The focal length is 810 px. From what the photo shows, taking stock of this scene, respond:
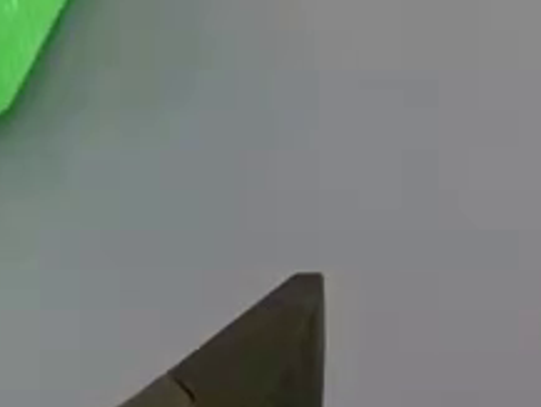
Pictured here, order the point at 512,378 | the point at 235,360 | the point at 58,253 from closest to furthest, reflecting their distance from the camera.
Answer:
the point at 235,360
the point at 512,378
the point at 58,253

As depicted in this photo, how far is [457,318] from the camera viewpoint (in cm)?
22.3

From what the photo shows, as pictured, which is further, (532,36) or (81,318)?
(532,36)

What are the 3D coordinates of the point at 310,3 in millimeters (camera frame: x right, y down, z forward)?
(16, -78, 314)

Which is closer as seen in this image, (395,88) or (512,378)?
(512,378)

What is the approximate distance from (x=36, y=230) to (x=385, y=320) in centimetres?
10.8

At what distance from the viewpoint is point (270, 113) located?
277 mm

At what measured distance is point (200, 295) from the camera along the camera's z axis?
23.3 centimetres

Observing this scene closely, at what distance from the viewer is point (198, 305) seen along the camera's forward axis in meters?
0.232

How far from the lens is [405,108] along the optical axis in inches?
10.81

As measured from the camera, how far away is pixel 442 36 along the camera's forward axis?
0.297 m

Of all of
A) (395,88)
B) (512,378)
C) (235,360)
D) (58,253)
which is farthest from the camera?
(395,88)

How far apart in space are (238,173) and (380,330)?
0.072m

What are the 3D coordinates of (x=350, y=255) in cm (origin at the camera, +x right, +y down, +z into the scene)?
(2.4, 1.5, 23.8)

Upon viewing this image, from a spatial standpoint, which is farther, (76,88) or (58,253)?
(76,88)

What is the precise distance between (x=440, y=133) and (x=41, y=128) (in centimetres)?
13.3

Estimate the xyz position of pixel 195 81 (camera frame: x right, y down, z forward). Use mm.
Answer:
(-26, -43, 289)

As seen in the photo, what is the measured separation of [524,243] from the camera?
0.237 metres

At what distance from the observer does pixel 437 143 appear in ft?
0.865

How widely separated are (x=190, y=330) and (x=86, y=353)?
0.028 metres

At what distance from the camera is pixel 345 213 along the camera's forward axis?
0.814 feet

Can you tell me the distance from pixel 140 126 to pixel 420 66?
0.101 metres

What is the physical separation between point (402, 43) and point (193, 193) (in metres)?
0.100
